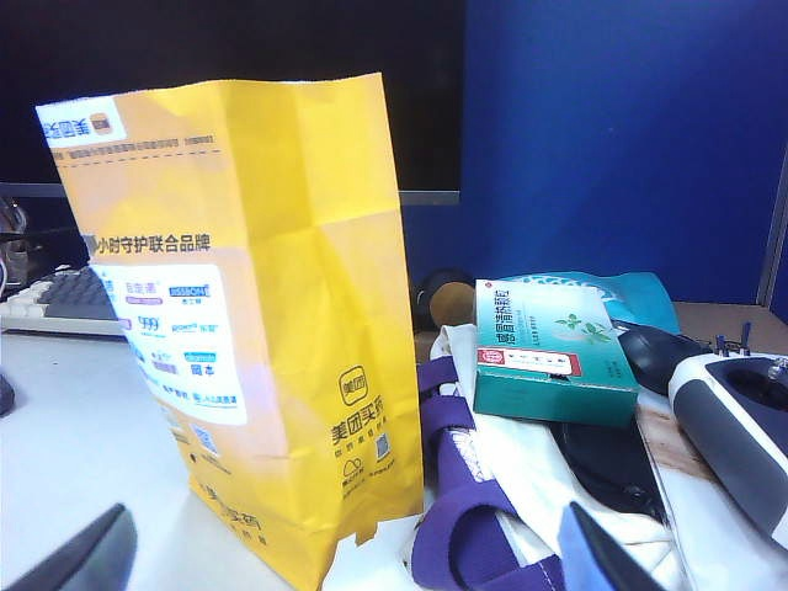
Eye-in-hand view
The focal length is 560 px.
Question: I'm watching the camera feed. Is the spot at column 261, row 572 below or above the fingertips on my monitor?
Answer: In the shot, the spot at column 261, row 572 is below the fingertips.

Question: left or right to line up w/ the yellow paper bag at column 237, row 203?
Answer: From what I can see, left.

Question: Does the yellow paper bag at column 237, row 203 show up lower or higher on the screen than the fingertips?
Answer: In the image, the yellow paper bag at column 237, row 203 appears higher than the fingertips.

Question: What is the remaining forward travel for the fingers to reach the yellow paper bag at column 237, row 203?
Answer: 0.171 m in the pointing direction.

